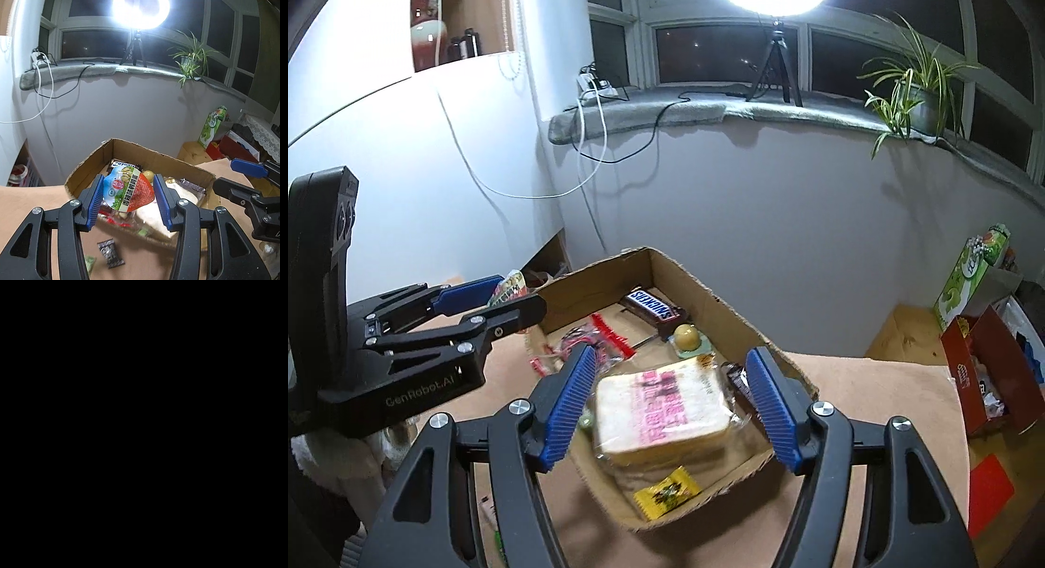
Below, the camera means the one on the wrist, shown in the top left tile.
- the small dark wrapped sweet at (110, 253) vs the quail egg packet at (129, 191) farther: the small dark wrapped sweet
- direct distance the small dark wrapped sweet at (110, 253)–the quail egg packet at (129, 191): 143 millimetres
- range to point (164, 185): 98 millimetres
- measured depth of point (223, 173): 344 millimetres
- nearer the camera, point (165, 77) or point (238, 160): point (238, 160)
- depth reading for point (101, 85): 508 millimetres
- farther object (point (27, 89) | point (27, 115)): point (27, 115)
